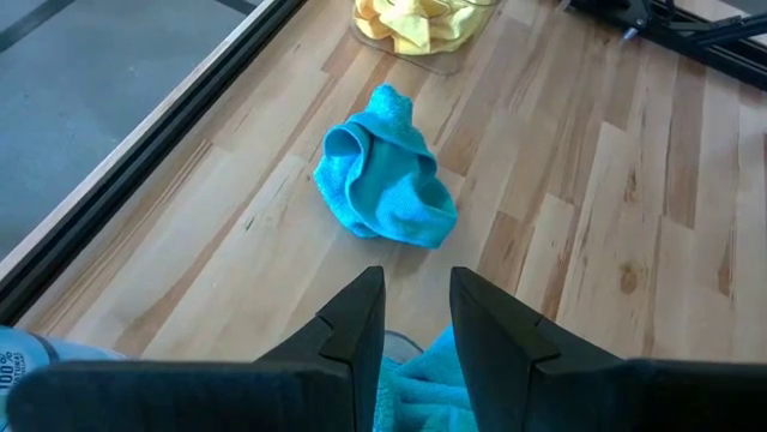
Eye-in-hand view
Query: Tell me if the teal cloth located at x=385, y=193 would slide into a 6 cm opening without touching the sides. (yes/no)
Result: No.
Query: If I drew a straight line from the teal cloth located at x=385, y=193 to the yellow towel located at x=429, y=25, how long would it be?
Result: Around 22.8 cm.
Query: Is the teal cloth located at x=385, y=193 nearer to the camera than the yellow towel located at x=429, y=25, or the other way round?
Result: The teal cloth.
